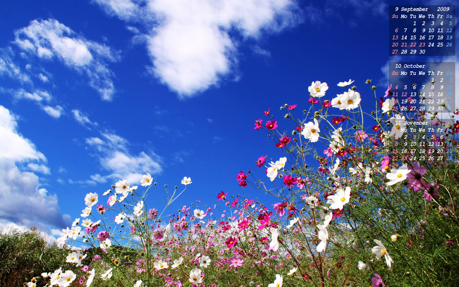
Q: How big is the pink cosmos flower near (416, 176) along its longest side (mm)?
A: 73mm
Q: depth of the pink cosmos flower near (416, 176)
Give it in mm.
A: 692mm
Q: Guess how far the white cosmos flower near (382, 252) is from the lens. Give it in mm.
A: 626mm
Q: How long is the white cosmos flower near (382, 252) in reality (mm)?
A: 69mm
